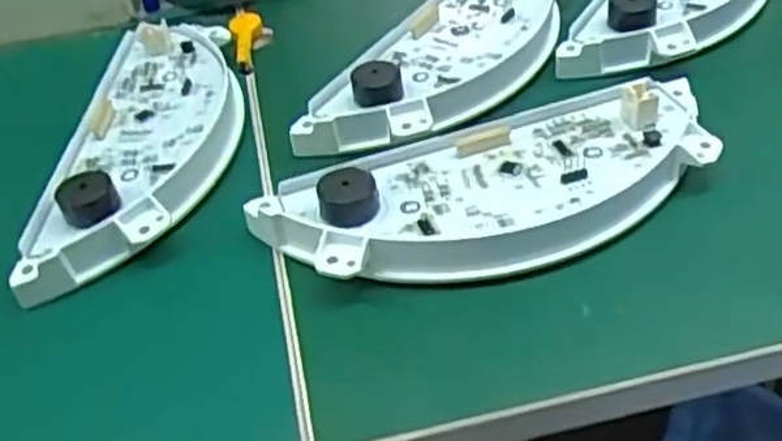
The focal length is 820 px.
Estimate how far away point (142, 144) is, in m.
0.336
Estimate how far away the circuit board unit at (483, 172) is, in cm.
29.8
